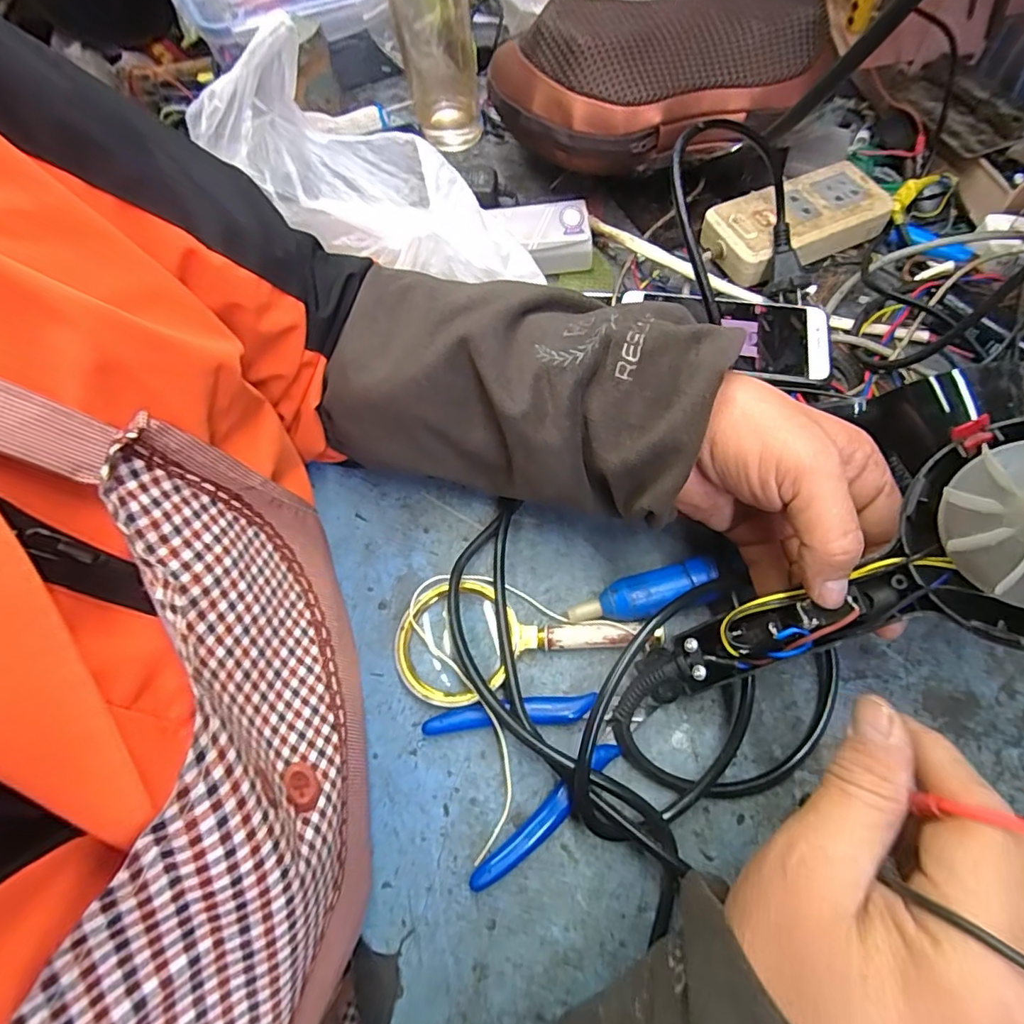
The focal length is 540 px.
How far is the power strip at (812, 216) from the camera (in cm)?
45.3
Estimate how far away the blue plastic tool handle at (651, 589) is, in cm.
31.9
